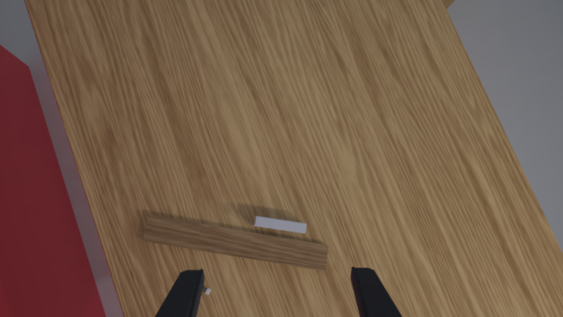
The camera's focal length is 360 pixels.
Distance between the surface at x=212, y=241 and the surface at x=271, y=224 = 7.6 cm
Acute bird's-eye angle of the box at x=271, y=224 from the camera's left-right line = 8°
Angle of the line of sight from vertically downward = 13°
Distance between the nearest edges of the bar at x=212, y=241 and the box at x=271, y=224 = 0.8 cm
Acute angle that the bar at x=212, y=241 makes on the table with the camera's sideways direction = 10°
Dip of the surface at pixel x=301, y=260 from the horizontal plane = 0°
